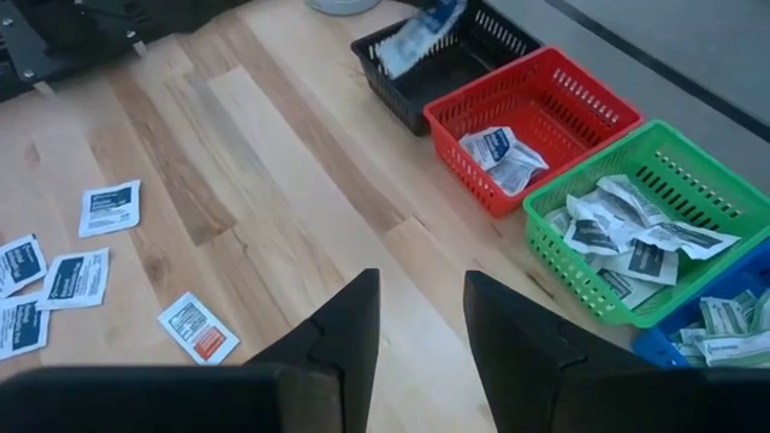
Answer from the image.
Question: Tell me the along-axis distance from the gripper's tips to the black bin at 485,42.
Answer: 37.0 centimetres.

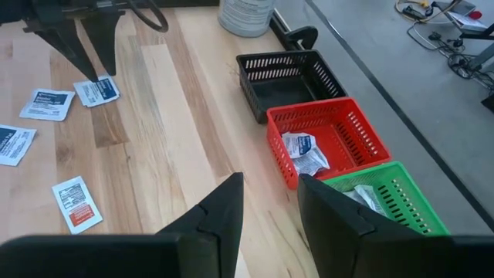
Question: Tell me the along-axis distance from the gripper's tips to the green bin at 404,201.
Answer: 19.1 centimetres.

